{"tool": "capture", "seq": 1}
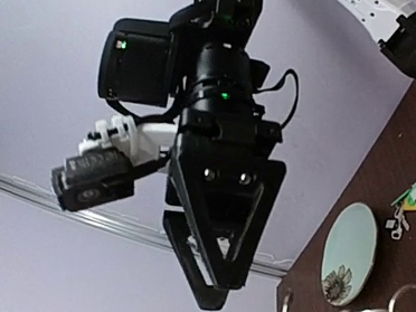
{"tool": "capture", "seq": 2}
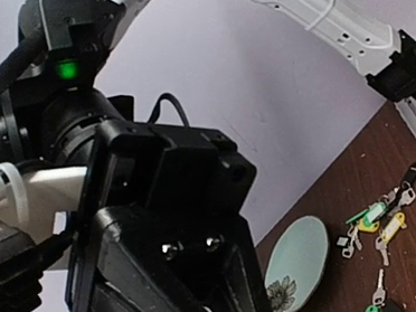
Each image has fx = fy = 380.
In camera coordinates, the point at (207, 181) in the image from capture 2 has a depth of 15.6 centimetres.
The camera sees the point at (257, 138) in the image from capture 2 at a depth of 78.0 centimetres.
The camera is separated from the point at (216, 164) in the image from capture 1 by 21.2 centimetres.
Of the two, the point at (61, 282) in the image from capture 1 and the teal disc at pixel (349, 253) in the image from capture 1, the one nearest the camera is the teal disc at pixel (349, 253) in the image from capture 1.
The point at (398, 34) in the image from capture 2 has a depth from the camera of 40.7 centimetres.
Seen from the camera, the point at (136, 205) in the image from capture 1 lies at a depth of 99.2 centimetres.
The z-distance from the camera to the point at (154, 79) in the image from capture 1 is 28.3 centimetres.
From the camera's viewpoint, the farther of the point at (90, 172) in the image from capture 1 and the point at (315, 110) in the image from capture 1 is the point at (315, 110) in the image from capture 1.
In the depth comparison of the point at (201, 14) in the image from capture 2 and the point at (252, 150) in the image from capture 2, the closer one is the point at (201, 14) in the image from capture 2.
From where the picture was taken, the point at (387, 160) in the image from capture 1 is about 63.4 centimetres away.
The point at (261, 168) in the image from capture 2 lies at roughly 82.1 centimetres from the camera.
